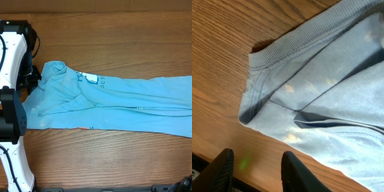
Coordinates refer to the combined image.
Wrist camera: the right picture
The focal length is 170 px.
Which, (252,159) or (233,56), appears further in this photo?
(252,159)

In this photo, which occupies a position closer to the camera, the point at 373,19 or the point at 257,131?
the point at 373,19

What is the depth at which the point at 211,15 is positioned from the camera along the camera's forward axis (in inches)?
6.21

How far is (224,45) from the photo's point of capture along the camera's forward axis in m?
0.174

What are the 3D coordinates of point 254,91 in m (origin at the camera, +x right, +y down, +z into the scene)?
(-0.039, -0.005, 0.198)

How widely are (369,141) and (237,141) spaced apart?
7.44 inches

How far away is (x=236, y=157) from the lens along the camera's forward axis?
0.315m

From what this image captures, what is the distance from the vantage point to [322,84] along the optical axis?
0.585 ft

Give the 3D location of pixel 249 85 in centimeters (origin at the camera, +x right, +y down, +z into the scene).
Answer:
(-4.4, -1.2, 19.6)

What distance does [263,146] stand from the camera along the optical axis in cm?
27.0

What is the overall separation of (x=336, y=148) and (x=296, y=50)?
0.433 feet

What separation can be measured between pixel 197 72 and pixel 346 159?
0.721 feet

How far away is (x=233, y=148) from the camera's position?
0.297 m

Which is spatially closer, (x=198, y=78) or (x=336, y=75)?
(x=336, y=75)

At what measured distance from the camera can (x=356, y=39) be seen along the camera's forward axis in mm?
148

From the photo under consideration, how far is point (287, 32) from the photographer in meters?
0.156

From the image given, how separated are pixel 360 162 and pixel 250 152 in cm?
16.4

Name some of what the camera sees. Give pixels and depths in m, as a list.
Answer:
- shirt (343, 91): 0.179 m
